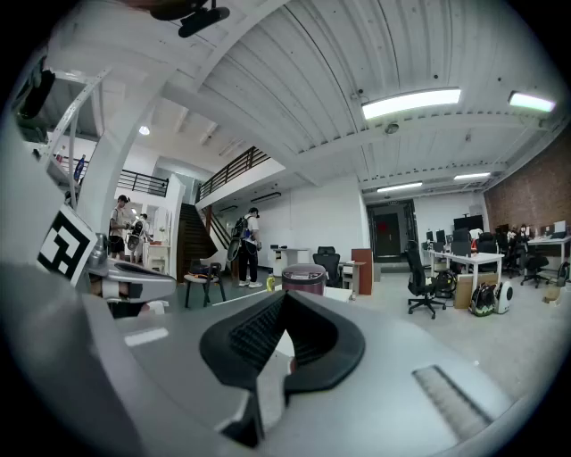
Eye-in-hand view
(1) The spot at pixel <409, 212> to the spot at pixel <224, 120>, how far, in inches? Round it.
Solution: roughly 237 inches
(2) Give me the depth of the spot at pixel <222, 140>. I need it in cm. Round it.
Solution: roughly 567 centimeters
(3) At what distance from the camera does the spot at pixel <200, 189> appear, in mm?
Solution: roughly 5890 millimeters
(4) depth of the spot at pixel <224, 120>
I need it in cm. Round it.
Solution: roughly 136 centimeters
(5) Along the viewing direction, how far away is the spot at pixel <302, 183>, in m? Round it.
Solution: roughly 3.73 meters
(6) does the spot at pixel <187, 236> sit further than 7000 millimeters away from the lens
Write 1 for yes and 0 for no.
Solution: 0
